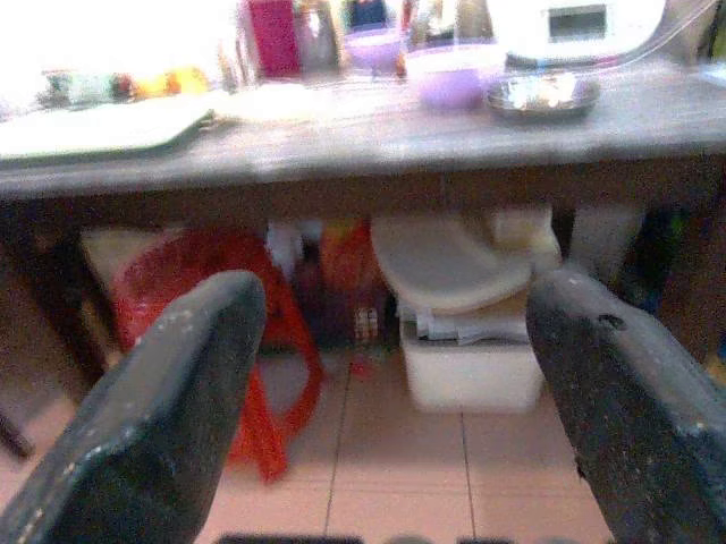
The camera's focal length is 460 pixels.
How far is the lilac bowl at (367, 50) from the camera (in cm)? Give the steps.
Real size: about 10.3 cm
Edge pixels: (347, 50), (401, 50)
Size in pixels = 401 - 347 = 54 px
Depth = focal length * real size / size in pixels = 460 * 10.3 / 54 = 87.7 cm
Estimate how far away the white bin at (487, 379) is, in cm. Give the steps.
Real size: about 29.2 cm
Edge pixels: (406, 365), (538, 389)
Size in pixels = sqrt((538 - 406)^2 + (389 - 365)^2) = 134 px
Depth = focal length * real size / size in pixels = 460 * 29.2 / 134 = 100.2 cm
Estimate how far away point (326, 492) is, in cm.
92.7
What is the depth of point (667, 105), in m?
0.527
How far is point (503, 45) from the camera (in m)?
0.773
